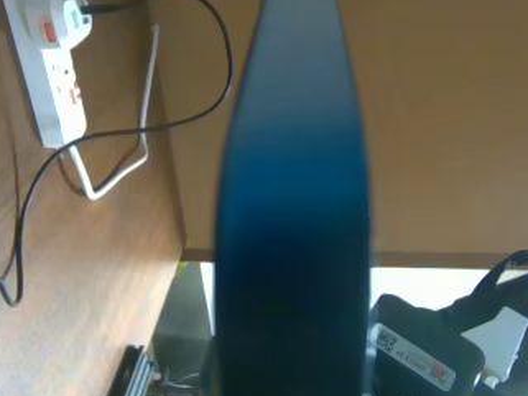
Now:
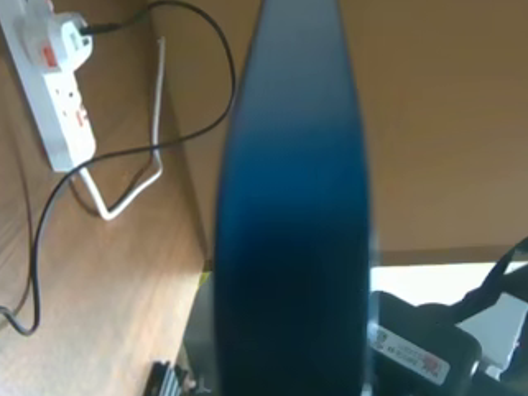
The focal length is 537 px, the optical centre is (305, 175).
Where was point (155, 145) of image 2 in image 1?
[142, 129]
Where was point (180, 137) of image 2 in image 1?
[167, 123]
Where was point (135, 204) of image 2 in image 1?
[120, 186]
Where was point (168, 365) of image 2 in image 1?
[141, 350]
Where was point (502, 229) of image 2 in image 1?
[476, 236]
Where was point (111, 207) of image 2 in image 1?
[96, 188]
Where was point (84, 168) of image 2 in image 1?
[74, 146]
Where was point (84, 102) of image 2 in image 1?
[78, 81]
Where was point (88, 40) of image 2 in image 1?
[88, 19]
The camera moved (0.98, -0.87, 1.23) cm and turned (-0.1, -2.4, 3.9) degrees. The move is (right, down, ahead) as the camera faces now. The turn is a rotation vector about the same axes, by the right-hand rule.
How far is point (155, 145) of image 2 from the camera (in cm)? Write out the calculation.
Match in image 1: (142, 129)
Lens distortion: small
Corrected for the turn = (142, 129) rotated by (0.1, 2.4, -3.9) degrees = (164, 139)
Shift in x = 164 - 155 = 9 px, too small to triangulate
Depth by eye ≈ 81.2 cm
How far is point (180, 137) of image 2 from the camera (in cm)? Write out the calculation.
Match in image 1: (167, 123)
Lens distortion: small
Corrected for the turn = (167, 123) rotated by (0.1, 2.4, -3.9) degrees = (187, 131)
Shift in x = 187 - 180 = 7 px, too small to triangulate
Depth by eye ≈ 94.0 cm
